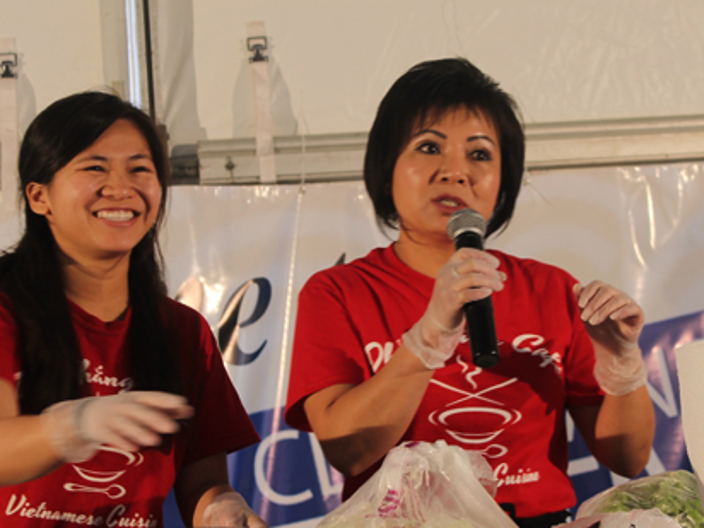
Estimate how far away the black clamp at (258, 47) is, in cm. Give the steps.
Endpoints: (257, 35), (257, 62)
Physical size ≈ 4.1 cm
Apparent size = 62 − 35 = 27 px
Focal length ≈ 2870 px
Depth = focal length × physical size ÷ apparent size = 2870 × 4.1 ÷ 27 = 435.8 cm
